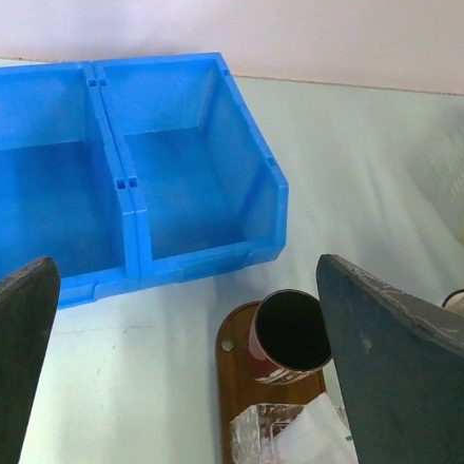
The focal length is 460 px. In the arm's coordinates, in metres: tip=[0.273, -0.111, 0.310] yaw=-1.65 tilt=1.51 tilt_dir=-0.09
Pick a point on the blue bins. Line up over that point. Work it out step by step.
Blue bins: pixel (25, 179)
Where the gripper would land: (134, 439)
Error right in the picture ~ -0.146 m
Error up in the picture ~ 0.267 m
Picture right, in the arm's axes = (cos(yaw), sin(yaw)) = (cos(-1.65), sin(-1.65)) = (-0.079, -0.997)
Picture up, in the arm's axes = (-sin(yaw), cos(yaw)) = (0.997, -0.079)
Move = error right * picture right + error up * picture up = -0.146 * (-0.079, -0.997) + 0.267 * (0.997, -0.079) = (0.278, 0.124) m
New position = tip + move = (0.273, -0.111) + (0.278, 0.124) = (0.551, 0.013) m
Distance to move = sqrt(0.278**2 + 0.124**2) = 0.304 m
Already lined up (within 0.02 m)? 0.304 >= 0.02, so no
